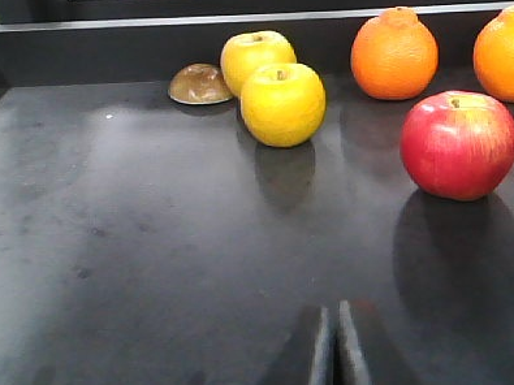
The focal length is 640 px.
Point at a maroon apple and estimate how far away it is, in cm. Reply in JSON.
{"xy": [458, 139], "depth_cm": 48.8}
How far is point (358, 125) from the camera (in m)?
0.655
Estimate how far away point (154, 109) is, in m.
0.696
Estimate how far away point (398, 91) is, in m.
0.682
